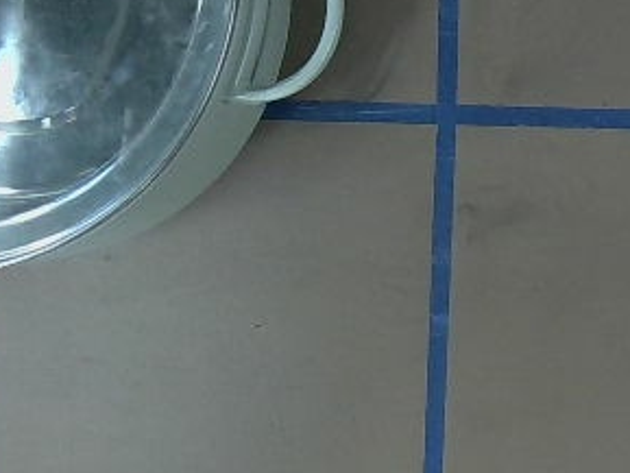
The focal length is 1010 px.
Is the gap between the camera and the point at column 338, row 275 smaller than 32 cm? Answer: no
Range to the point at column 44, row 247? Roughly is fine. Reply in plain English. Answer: About 39 cm from the camera.
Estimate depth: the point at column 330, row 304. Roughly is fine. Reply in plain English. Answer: Its depth is about 51 cm.
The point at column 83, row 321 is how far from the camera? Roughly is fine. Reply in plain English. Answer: 53 cm, roughly.
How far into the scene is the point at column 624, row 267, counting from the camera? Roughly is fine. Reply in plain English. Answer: That's 49 cm.
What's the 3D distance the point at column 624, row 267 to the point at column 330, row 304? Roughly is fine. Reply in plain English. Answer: Looks like 15 cm.
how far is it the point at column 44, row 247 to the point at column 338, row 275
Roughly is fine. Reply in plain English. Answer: Roughly 16 cm in a straight line.
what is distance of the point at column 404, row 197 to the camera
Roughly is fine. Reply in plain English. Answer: Its depth is about 50 cm.
